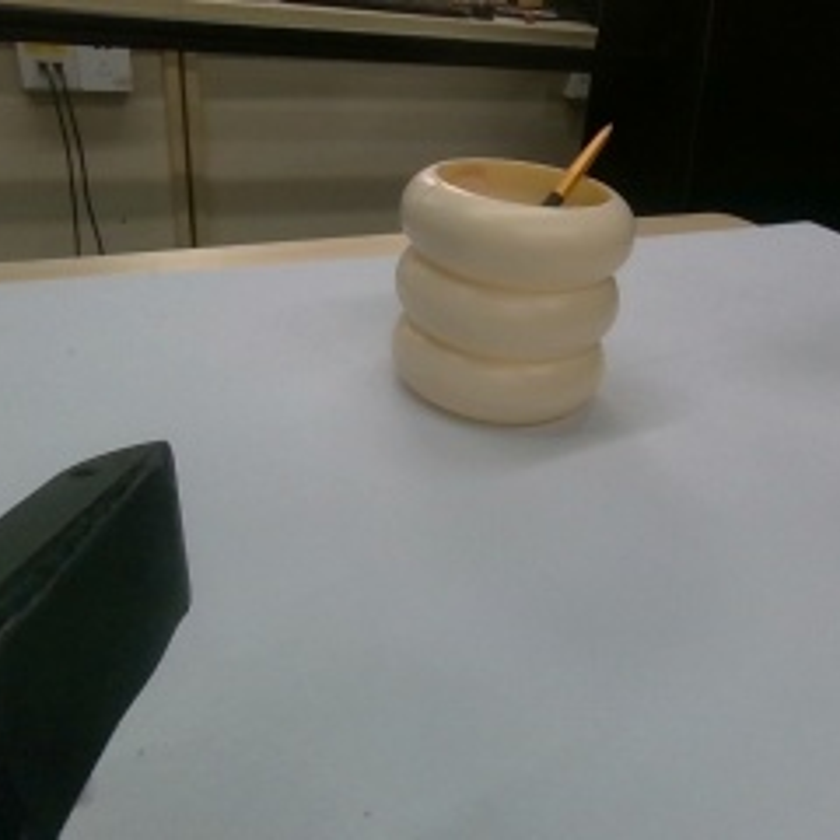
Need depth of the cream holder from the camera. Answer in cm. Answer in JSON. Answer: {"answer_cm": 30.5}
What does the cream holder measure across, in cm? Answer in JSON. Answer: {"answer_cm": 9.8}
